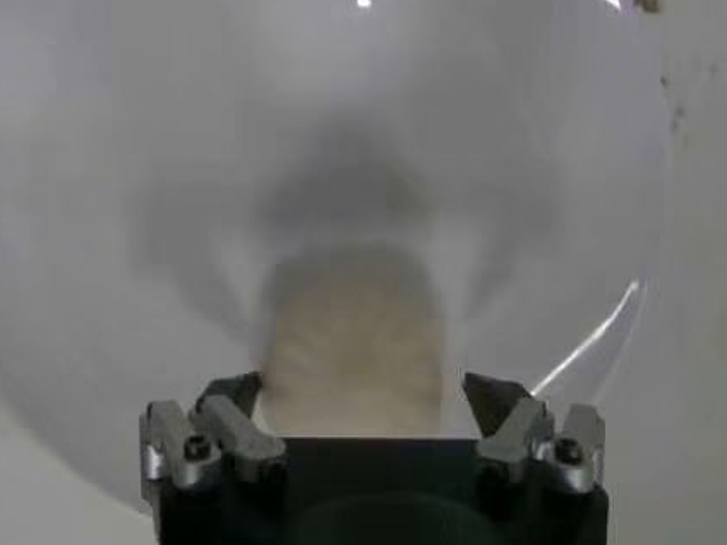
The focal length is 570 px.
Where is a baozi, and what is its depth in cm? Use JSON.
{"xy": [352, 338], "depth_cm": 25.9}
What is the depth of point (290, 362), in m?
0.261
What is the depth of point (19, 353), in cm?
24.0
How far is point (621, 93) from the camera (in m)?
0.271
